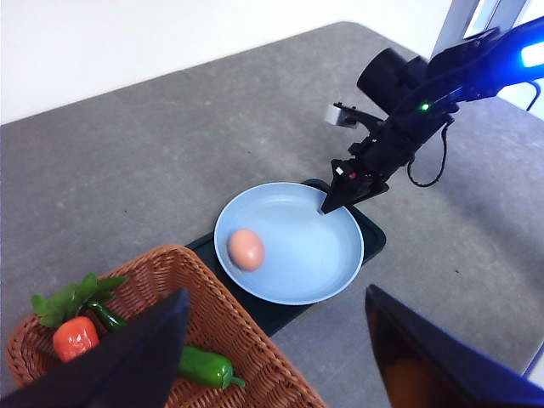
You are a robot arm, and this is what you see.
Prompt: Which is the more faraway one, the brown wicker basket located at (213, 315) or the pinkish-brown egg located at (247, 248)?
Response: The pinkish-brown egg is further.

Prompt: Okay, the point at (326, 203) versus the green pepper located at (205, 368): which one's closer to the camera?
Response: That would be the green pepper located at (205, 368).

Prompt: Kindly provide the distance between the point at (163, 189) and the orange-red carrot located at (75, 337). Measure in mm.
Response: Looks like 279 millimeters.

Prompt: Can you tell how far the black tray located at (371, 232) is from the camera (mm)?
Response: The camera is 586 millimeters from the black tray located at (371, 232).

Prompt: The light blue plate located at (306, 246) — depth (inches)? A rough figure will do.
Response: About 22 inches.

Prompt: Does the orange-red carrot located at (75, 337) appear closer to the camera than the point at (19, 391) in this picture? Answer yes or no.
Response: no

